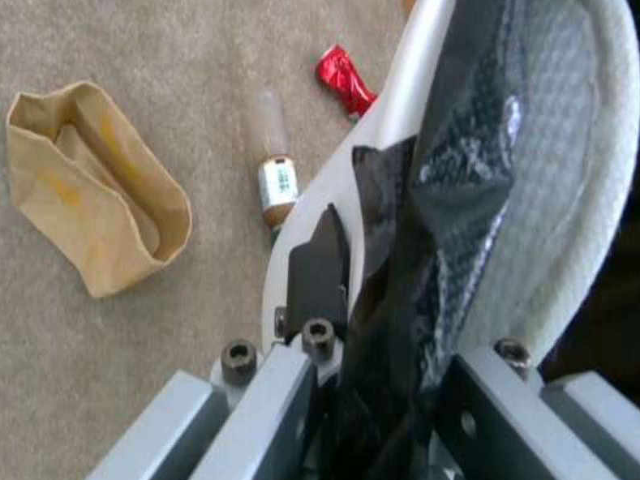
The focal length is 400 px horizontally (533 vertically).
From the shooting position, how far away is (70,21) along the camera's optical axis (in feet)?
1.50

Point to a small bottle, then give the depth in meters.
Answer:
(277, 177), 0.527 meters

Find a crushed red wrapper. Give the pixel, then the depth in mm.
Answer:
[344,79], 660 mm

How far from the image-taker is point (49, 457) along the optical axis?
36.5 centimetres

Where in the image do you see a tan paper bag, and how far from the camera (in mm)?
[95,189], 388 mm

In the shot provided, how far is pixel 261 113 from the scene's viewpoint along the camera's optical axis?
0.57m

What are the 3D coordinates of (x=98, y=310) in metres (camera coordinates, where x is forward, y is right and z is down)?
(0.415, -0.236, 0.056)

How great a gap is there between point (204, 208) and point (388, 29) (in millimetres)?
535

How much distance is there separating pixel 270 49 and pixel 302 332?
594 millimetres

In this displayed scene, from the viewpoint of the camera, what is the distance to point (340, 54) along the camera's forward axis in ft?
2.15

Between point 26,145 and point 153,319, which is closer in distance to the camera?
point 26,145

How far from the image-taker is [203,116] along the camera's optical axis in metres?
0.54

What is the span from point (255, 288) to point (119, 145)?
0.695ft

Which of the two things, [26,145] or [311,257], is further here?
[26,145]

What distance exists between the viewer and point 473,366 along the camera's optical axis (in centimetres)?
8.7

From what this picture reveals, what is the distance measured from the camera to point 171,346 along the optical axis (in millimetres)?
451

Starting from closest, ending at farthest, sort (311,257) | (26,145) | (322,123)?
1. (311,257)
2. (26,145)
3. (322,123)

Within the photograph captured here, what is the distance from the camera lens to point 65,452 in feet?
1.23

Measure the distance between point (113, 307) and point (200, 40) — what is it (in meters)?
0.31

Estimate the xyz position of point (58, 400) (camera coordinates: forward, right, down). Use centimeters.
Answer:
(37.9, -25.5, 11.7)
